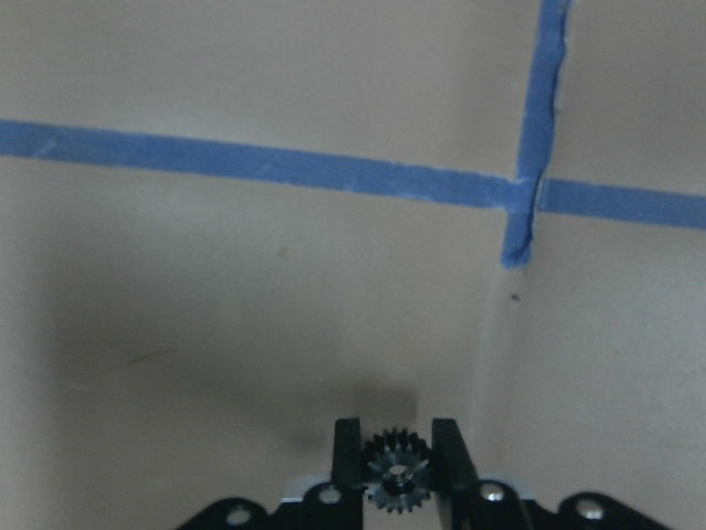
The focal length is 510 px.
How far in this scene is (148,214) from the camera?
0.505 feet

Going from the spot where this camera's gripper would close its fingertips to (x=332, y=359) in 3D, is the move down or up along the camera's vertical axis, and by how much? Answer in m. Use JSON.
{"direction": "up", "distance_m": 0.028}

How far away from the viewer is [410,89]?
150mm

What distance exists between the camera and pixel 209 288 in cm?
15.8

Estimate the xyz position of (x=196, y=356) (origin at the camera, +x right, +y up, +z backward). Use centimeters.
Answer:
(-5.0, -2.8, -16.2)

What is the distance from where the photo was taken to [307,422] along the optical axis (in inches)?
6.55

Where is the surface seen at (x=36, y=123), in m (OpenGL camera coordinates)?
(-0.093, 0.042, -0.149)

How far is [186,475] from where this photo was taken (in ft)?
0.553

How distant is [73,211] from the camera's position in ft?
0.503

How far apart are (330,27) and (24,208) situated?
0.105m

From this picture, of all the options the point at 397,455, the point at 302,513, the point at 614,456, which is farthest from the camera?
the point at 614,456

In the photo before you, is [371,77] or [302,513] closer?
[302,513]

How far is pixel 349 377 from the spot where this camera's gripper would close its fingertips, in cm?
2.7

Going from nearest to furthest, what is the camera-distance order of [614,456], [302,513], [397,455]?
1. [302,513]
2. [397,455]
3. [614,456]

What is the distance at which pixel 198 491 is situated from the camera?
170mm

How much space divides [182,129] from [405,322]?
0.089m

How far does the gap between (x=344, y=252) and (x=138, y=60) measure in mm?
81

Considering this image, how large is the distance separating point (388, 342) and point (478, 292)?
32 millimetres

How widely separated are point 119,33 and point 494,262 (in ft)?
0.423

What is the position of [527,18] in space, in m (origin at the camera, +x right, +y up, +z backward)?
(0.050, 0.072, -0.147)

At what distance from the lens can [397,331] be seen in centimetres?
16.2

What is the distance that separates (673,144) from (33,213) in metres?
0.194

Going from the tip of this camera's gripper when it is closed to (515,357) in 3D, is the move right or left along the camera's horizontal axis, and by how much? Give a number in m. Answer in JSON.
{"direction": "right", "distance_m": 0.039}

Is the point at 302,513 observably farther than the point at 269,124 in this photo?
No

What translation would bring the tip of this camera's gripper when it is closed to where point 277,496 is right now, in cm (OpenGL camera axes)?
(-3.9, -1.9, -1.0)

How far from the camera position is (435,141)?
15.2cm
